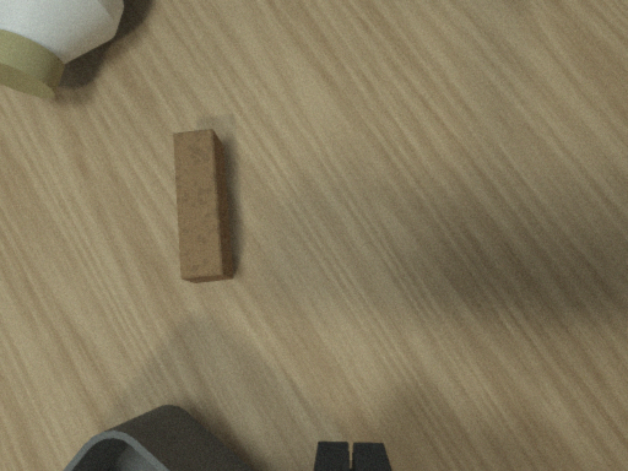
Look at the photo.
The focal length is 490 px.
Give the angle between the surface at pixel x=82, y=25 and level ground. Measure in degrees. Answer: 84
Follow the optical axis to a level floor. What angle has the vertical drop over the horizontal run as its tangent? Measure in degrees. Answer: 79
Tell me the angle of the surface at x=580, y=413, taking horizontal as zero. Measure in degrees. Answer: 0
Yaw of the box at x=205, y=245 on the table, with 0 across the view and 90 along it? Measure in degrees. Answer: 84
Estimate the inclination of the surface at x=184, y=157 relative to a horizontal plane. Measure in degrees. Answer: 0
